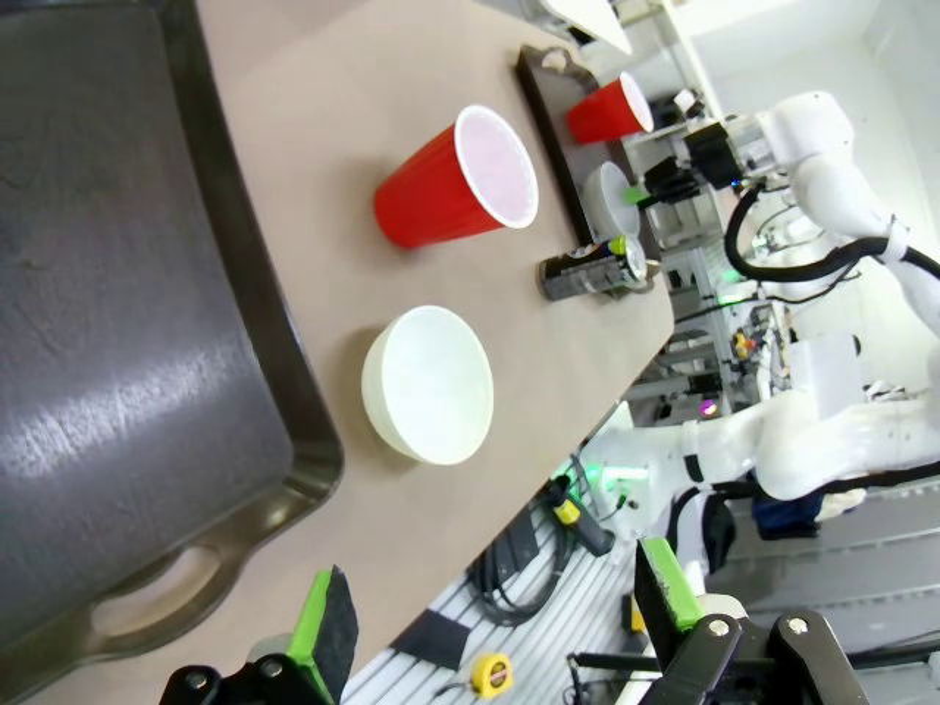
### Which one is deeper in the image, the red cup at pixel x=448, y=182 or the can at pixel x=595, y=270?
The can, I'd say.

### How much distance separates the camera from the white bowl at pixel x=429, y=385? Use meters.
About 0.373 meters.

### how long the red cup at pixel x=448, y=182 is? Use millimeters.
Around 126 millimeters long.

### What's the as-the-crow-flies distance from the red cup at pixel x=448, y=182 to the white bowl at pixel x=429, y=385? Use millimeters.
Best guess: 141 millimeters.

